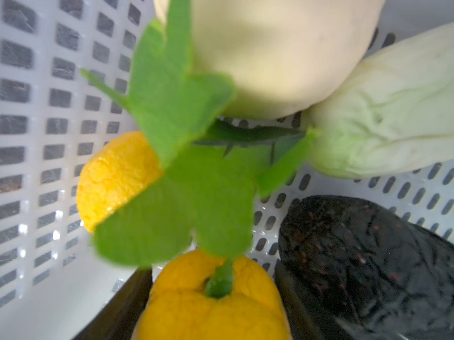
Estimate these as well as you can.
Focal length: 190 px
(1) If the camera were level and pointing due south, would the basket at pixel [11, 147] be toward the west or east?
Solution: east
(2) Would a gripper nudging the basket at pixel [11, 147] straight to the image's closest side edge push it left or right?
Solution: left
